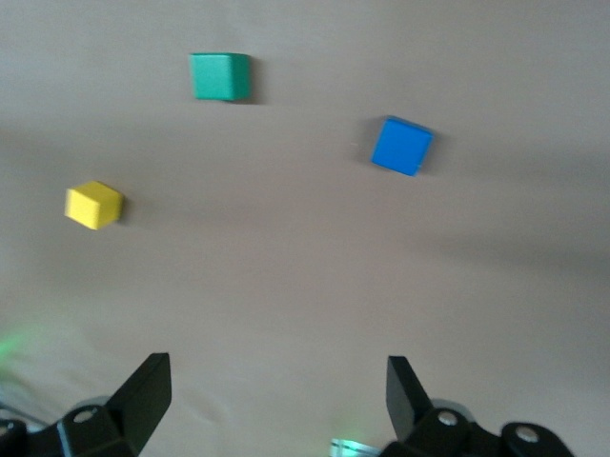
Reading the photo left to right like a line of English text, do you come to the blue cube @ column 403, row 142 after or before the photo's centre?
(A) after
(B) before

(A)

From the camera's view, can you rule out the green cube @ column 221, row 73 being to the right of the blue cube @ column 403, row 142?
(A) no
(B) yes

(B)

